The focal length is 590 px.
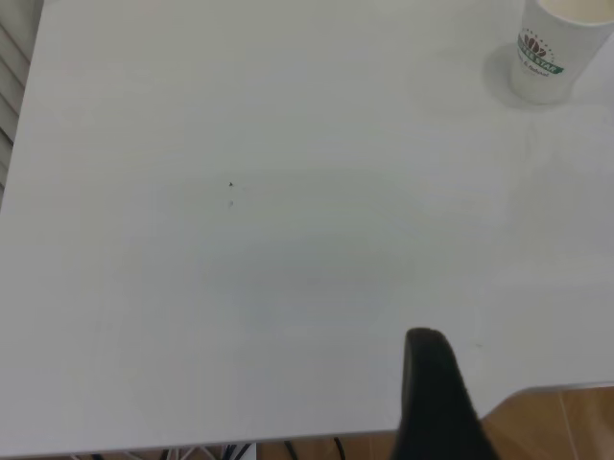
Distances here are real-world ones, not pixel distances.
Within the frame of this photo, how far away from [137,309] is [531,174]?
0.378 metres

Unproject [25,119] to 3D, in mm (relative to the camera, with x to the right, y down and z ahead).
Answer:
(-293, -120, 605)

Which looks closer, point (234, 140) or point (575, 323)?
point (575, 323)

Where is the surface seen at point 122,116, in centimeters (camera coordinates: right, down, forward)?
(-19.4, -12.3, 60.1)

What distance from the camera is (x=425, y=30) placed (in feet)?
2.074

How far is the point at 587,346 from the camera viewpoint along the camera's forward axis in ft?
1.587

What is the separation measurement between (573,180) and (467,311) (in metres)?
0.166

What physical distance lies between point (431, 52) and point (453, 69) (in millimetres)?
32

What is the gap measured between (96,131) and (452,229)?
363 millimetres

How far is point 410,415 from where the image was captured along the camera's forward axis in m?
0.092

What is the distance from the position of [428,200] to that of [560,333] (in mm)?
160

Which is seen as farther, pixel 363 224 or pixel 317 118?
pixel 317 118

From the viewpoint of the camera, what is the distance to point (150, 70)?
0.624 m

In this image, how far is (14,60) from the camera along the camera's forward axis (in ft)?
2.083

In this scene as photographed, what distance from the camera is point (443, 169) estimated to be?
0.560 meters

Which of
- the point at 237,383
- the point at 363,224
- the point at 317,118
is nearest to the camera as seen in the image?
the point at 237,383

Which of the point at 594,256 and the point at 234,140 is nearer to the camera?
the point at 594,256

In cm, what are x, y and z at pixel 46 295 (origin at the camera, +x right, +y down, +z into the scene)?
(-23.5, 5.2, 52.2)

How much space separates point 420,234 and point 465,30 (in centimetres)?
24.7

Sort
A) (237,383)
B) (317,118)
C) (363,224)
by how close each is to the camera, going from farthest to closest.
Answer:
(317,118)
(363,224)
(237,383)

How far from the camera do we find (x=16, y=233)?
0.550 meters

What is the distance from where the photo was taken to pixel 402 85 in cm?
60.3

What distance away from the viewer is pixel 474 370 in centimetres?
48.0
